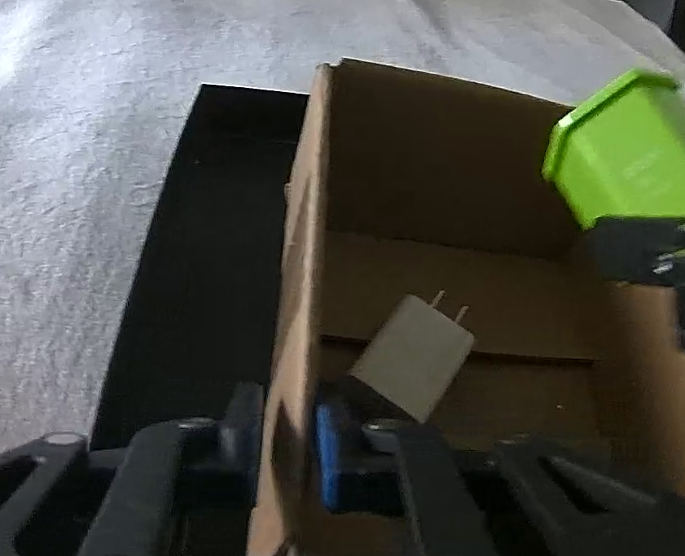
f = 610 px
Question: What is the direct line distance between the open cardboard box @ (460, 215) and point (397, 446) (centimetres)? Leave out the unit. Write "not visible" for anything that's not in the picture.
Answer: 19.7

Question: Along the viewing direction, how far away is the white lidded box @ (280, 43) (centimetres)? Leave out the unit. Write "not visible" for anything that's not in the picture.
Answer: not visible

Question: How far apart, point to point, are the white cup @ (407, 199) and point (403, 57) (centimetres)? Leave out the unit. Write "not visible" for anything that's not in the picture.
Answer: not visible

